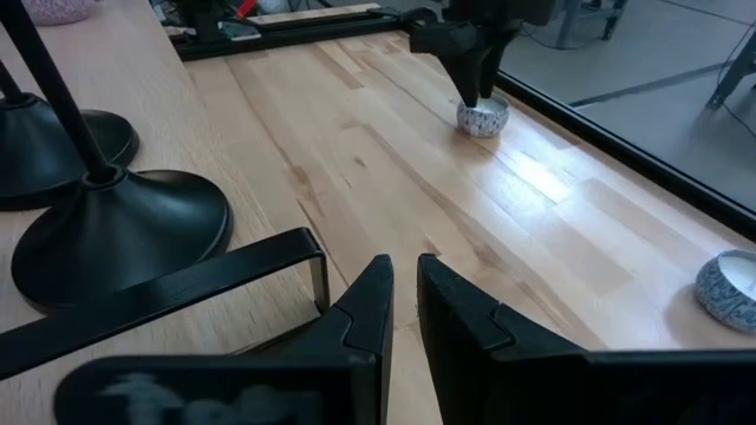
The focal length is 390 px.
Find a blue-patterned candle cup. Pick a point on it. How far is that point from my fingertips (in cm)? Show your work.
Where the fingertips would meet: pixel (413, 276), depth ~ 10.9 cm
Blue-patterned candle cup: pixel (725, 279), depth ~ 28.1 cm
Ahead = object depth - fingertip depth = 28.1 - 10.9 = 17.2 cm
Right of the fingertips ~ 24.8 cm
Down from the fingertips ~ 3.2 cm
Straight-line distance = sqrt(ahead**2 + right**2 + down**2) = sqrt(17.2**2 + 24.8**2 + 3.2**2) = 30.3 cm
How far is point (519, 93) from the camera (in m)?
0.555
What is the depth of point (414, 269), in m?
0.323
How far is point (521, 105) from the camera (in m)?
0.546
